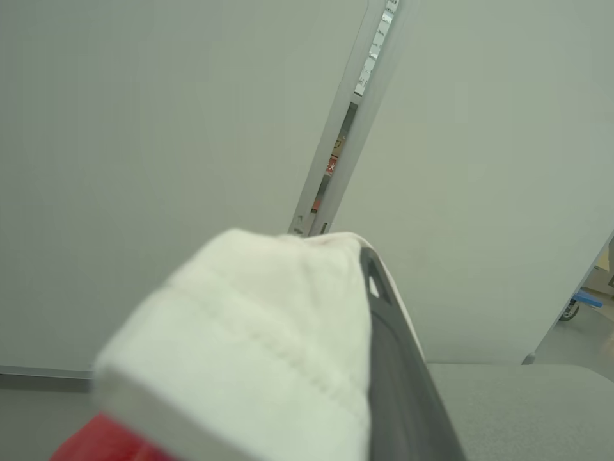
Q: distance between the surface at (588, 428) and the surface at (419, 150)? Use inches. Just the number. 24.4
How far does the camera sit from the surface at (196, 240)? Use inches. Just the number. 24.1
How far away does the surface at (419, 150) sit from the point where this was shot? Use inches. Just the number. 25.7
